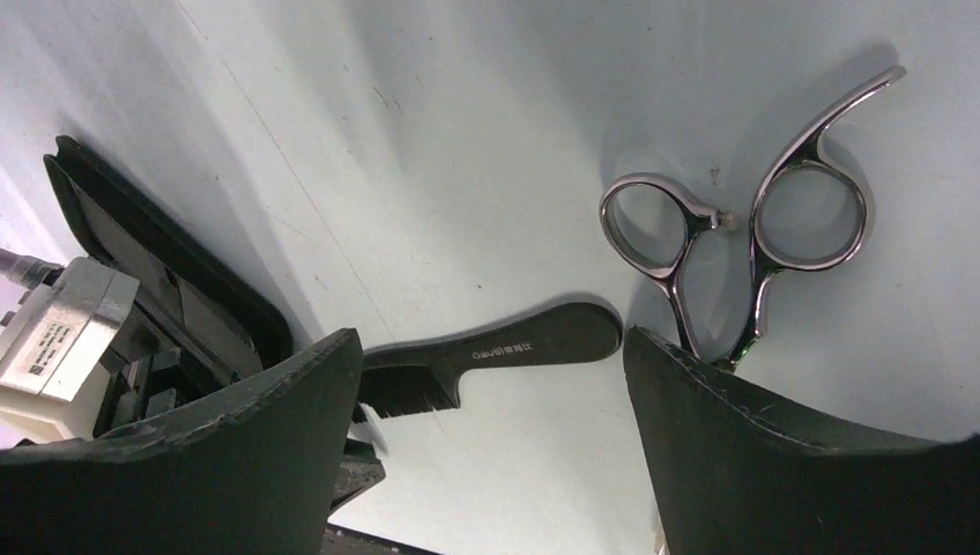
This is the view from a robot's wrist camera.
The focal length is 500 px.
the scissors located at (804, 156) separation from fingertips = 9cm.
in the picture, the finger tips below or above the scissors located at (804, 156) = Below.
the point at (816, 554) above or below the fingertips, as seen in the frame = Below.
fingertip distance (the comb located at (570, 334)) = 3cm.
